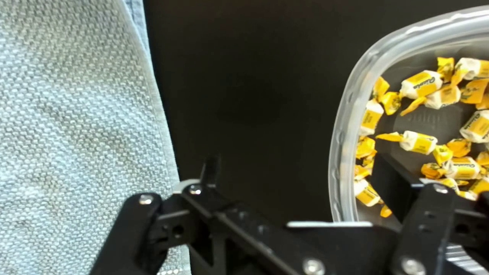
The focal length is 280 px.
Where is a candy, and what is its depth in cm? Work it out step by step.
Position in the image: (418, 142)
Endpoints: (381, 134), (434, 147)
Size in the image = sqrt((434 - 381)^2 + (147 - 134)^2) = 55 px
Real size: about 4.1 cm
Depth = focal length * real size / size in the image = 280 * 4.1 / 55 = 20.9 cm
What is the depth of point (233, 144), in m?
0.219
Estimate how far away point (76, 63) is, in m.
0.193
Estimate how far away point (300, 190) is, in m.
0.234
